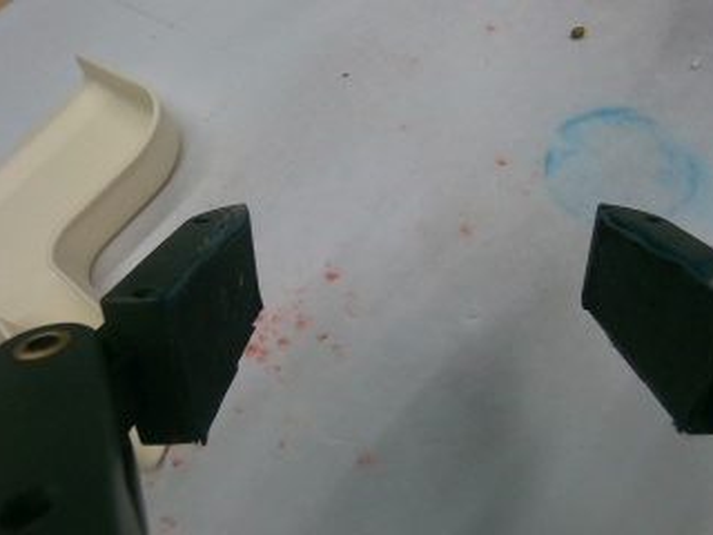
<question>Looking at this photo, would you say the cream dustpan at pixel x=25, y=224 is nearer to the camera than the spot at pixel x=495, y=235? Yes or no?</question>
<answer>No.</answer>
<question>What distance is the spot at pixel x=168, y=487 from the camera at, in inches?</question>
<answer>Roughly 6 in.</answer>
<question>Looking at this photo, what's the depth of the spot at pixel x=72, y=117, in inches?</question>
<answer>Roughly 10 in.</answer>
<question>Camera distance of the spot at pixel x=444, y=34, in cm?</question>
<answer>Roughly 20 cm.</answer>
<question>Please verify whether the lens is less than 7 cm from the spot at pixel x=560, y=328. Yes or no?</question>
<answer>No.</answer>
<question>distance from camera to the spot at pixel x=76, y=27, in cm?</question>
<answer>Roughly 30 cm.</answer>
